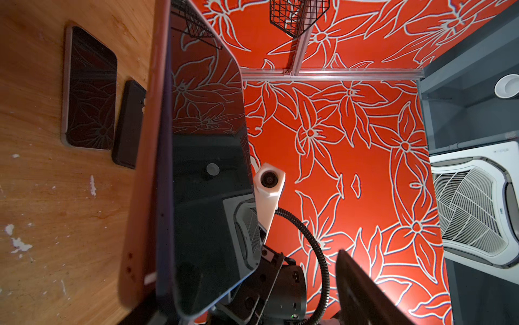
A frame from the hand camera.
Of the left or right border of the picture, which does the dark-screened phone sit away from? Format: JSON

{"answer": "right"}

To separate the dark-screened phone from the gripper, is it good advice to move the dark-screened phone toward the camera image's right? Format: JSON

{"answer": "no"}

